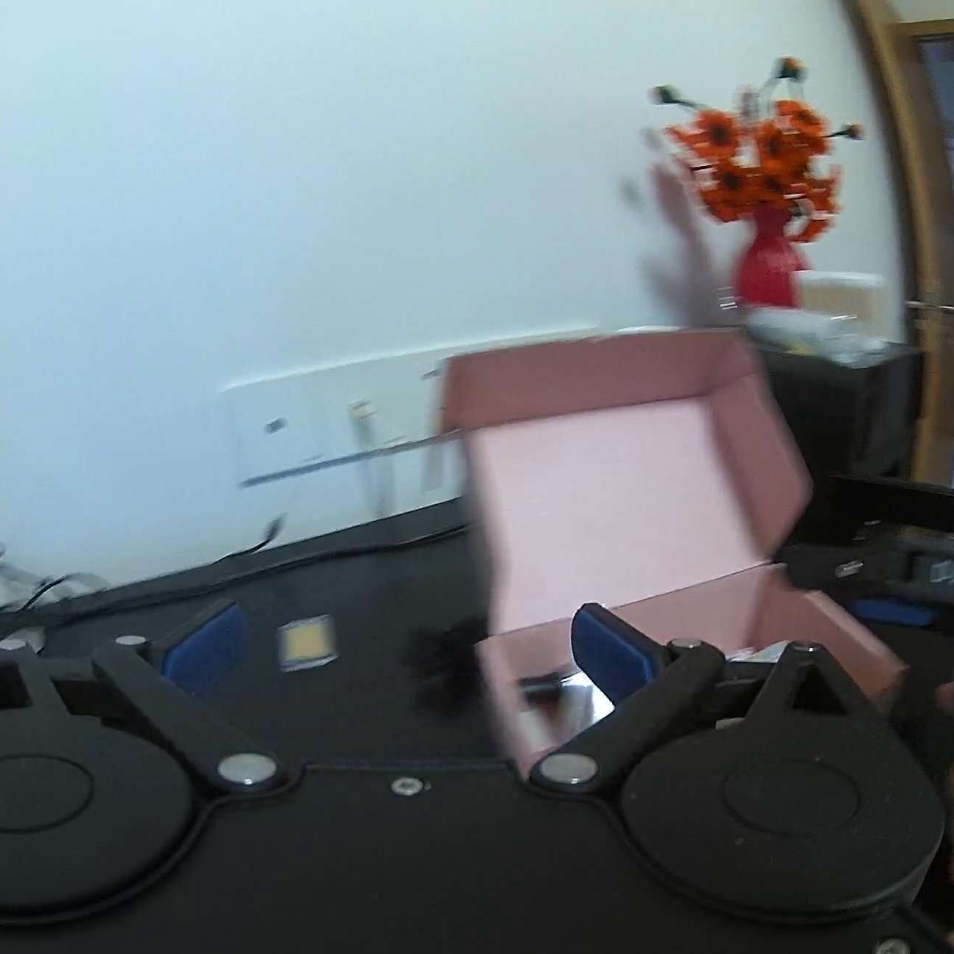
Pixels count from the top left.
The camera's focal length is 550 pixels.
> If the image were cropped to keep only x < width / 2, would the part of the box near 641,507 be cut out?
Yes
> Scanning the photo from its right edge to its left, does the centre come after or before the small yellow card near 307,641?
Before
